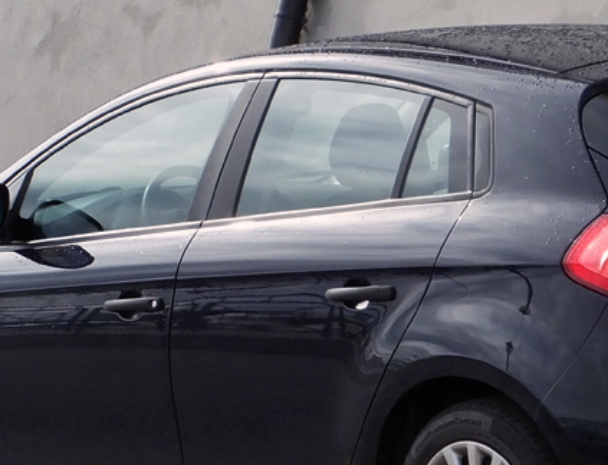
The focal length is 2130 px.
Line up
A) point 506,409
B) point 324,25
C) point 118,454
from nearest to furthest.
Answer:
point 506,409
point 118,454
point 324,25

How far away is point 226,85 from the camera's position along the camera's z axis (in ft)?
20.7

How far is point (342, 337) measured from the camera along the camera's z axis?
5600 mm

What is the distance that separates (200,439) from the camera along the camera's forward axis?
603 centimetres

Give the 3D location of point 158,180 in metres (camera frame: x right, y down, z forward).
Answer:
(-0.43, -0.15, 6.38)

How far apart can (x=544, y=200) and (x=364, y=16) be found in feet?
16.0

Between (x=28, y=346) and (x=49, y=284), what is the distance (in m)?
0.20

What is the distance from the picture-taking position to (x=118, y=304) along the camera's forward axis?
20.4ft

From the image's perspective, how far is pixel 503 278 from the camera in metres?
5.26

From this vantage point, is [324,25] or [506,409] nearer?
[506,409]

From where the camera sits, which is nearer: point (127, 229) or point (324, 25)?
point (127, 229)

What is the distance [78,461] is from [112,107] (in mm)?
1088

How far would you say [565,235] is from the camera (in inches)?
205

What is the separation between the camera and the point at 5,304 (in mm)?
6606

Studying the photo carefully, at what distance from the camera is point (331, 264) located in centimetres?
566

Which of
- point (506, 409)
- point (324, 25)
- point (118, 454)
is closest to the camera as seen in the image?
point (506, 409)

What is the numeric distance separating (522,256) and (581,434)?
470 mm

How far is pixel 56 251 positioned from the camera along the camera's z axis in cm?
653

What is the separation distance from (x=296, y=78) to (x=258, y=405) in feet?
3.14

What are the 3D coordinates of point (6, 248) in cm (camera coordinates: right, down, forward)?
(-93, 5, 672)

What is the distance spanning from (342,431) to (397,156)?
2.46 feet

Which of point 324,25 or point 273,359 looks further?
point 324,25

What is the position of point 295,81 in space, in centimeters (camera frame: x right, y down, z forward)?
(-2, -43, 612)
